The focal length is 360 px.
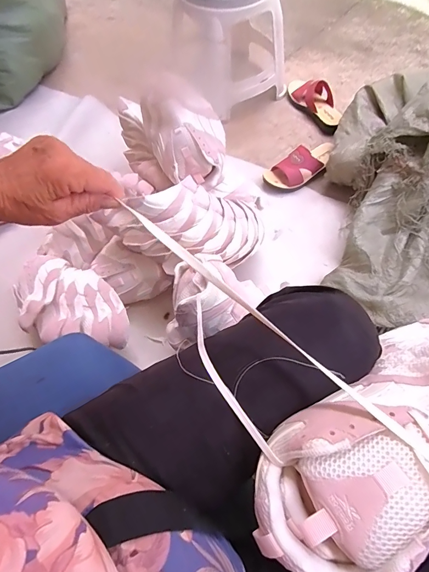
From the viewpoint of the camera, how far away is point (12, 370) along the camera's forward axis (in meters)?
0.51

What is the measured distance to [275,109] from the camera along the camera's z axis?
3.591ft

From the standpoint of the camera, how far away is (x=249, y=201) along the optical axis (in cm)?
83.1

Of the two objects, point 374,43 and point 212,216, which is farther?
point 374,43

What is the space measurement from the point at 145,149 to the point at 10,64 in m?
0.58

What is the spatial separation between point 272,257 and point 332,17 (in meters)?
1.00

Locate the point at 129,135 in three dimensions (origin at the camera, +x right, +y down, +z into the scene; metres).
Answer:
(-0.200, -0.354, 0.842)

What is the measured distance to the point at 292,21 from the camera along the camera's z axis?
129.4cm

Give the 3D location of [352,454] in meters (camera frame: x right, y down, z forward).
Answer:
(0.099, 0.120, 0.256)

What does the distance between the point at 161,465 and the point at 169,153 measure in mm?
598

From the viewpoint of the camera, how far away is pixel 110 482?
270 millimetres

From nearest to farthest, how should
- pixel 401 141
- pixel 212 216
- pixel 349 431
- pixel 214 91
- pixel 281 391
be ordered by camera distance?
pixel 349 431 < pixel 281 391 < pixel 212 216 < pixel 401 141 < pixel 214 91

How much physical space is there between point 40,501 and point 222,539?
0.18 metres

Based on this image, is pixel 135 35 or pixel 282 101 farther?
pixel 135 35

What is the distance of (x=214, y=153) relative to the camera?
714mm

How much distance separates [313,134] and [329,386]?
933 millimetres

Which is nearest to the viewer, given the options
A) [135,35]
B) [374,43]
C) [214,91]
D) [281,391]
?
[281,391]

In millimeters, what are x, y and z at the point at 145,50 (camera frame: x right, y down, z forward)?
(-251, -851, 1293)

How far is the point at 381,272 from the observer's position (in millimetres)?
785

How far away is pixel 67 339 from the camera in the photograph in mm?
542

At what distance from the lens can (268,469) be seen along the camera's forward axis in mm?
279

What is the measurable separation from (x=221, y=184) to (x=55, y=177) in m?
0.59

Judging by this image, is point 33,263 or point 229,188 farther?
point 229,188
